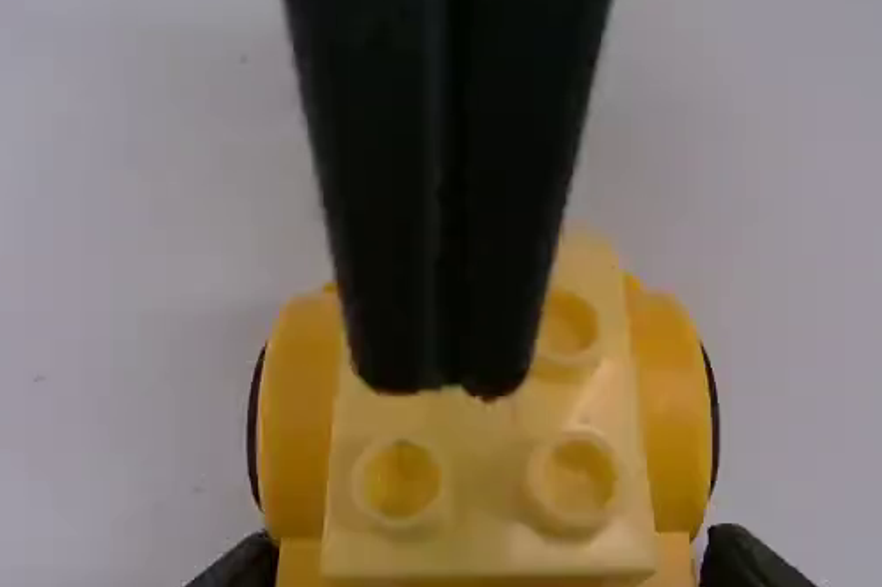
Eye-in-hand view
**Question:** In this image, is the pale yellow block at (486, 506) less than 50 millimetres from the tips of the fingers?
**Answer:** Yes.

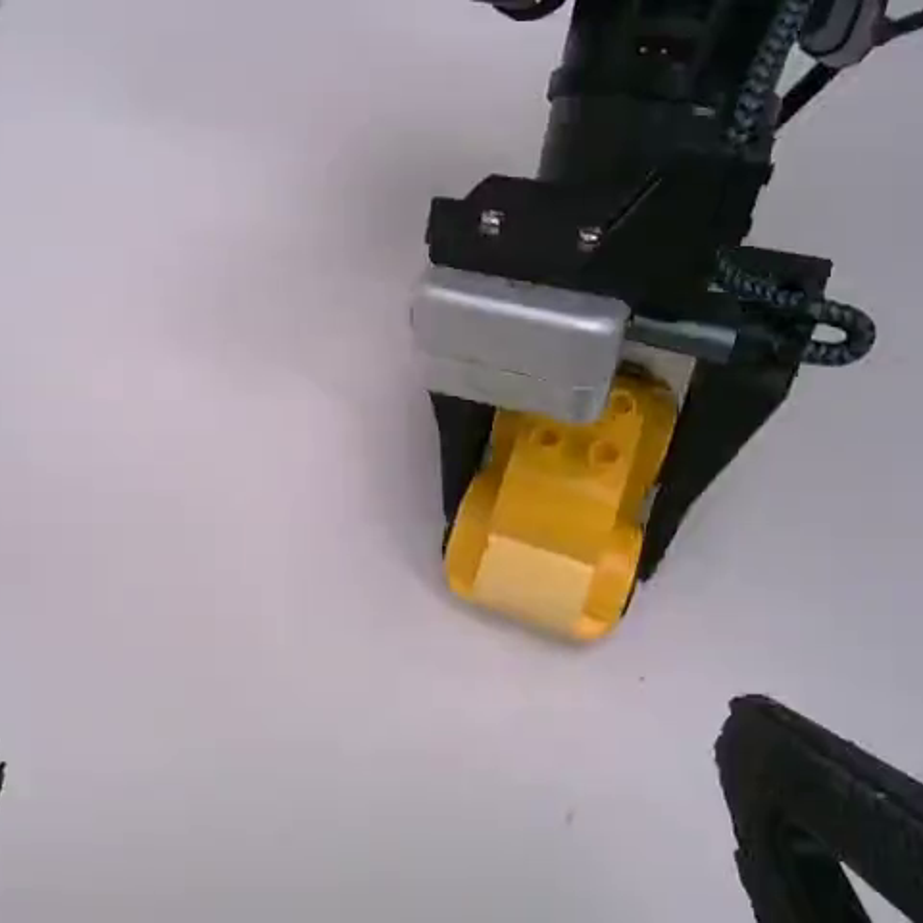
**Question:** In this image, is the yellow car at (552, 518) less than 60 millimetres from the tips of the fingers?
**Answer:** No.

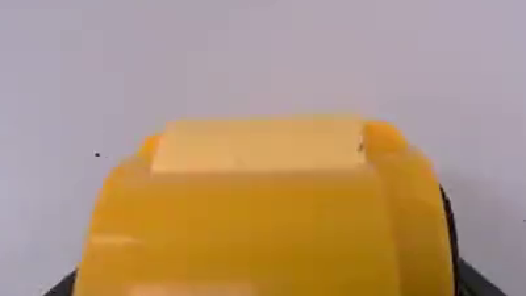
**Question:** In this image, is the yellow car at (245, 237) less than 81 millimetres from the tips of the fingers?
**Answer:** Yes.

